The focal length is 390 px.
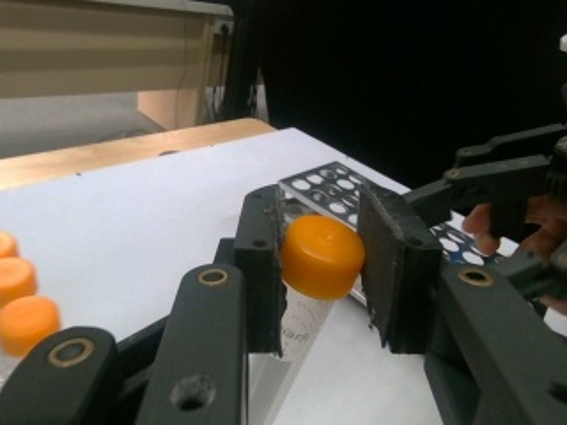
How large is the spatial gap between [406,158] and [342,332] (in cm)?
98.2

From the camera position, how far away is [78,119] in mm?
2076

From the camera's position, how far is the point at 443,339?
7.3cm

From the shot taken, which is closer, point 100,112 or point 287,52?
point 287,52

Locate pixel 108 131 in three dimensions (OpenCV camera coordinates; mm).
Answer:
(-930, -429, 2033)

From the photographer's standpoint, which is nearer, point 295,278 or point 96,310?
point 295,278

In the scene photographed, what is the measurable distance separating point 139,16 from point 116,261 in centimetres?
150.0

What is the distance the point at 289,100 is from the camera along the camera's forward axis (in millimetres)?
1534

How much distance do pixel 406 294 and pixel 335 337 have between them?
264mm

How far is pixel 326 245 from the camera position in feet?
0.317

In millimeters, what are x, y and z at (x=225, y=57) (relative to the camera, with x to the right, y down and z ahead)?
(-284, -762, 1884)

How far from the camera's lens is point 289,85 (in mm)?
1511

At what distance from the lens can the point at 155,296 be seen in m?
0.317

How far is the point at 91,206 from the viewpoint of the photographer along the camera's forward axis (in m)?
0.396

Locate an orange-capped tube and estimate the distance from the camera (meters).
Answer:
(321, 255), 0.093 meters

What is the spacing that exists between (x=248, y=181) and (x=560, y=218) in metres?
0.364

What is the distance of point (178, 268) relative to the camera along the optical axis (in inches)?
13.79

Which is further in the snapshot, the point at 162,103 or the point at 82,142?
the point at 162,103
